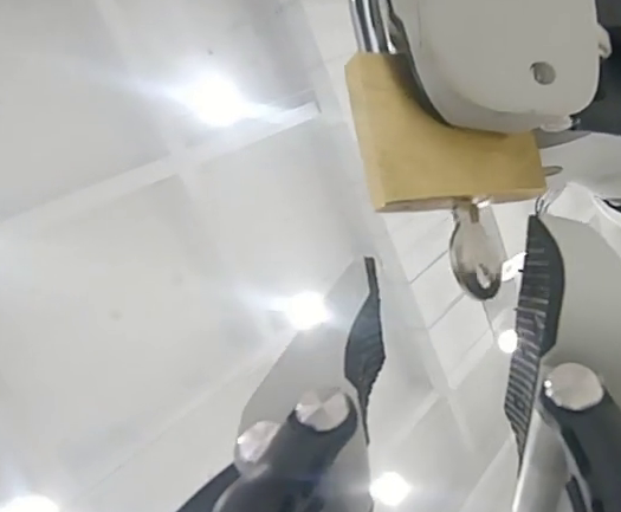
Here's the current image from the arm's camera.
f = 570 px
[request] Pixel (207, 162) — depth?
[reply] 10.7 ft or so.
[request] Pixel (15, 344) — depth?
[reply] 8.9 ft or so.
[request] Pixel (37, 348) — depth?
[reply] 9.0 ft or so.
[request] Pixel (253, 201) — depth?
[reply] 11.2 ft or so.
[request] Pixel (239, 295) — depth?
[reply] 10.9 ft or so.
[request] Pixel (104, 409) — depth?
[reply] 9.5 ft or so.
